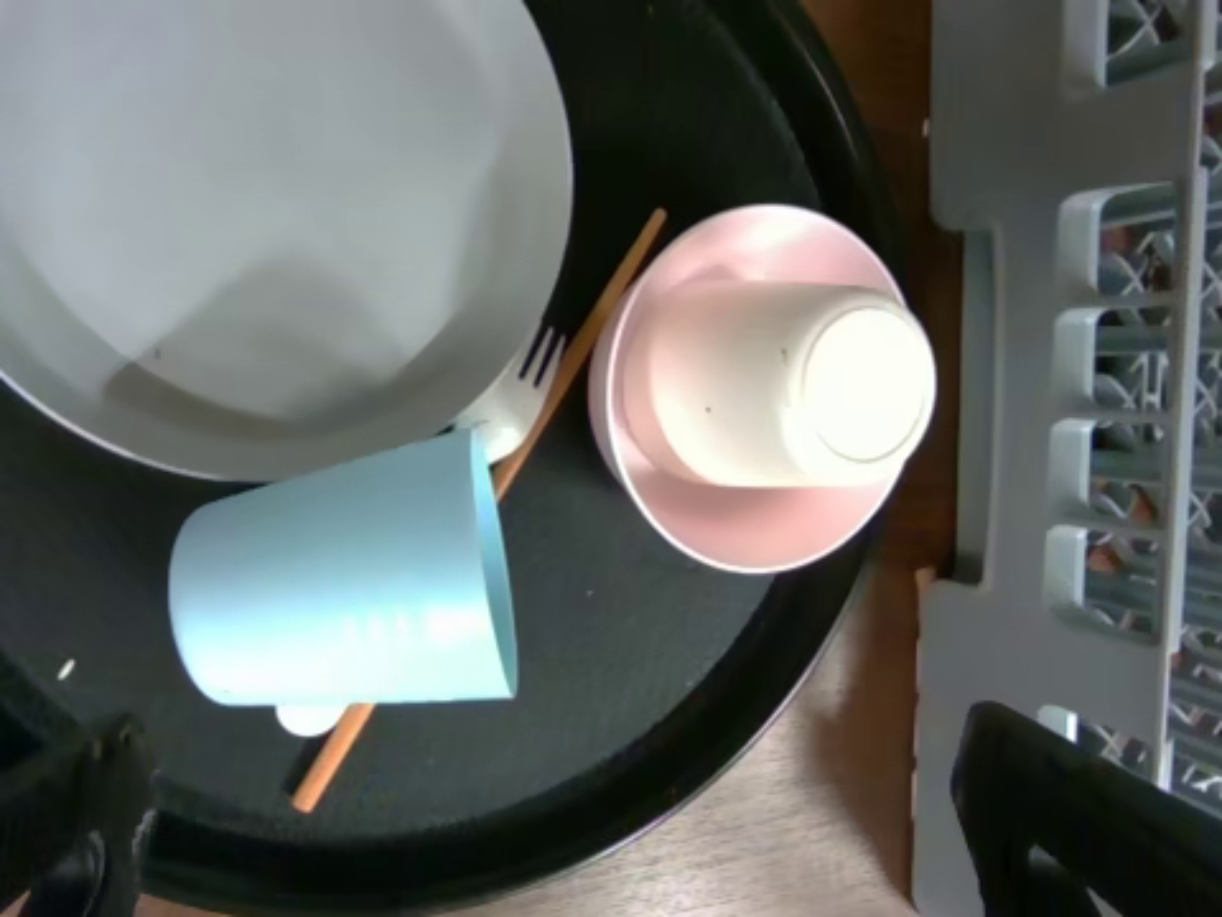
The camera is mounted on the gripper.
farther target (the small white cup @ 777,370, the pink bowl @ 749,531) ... pink bowl
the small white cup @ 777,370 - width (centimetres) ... 6.1
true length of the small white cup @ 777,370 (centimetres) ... 9.4
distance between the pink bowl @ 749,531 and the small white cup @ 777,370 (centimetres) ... 6.9
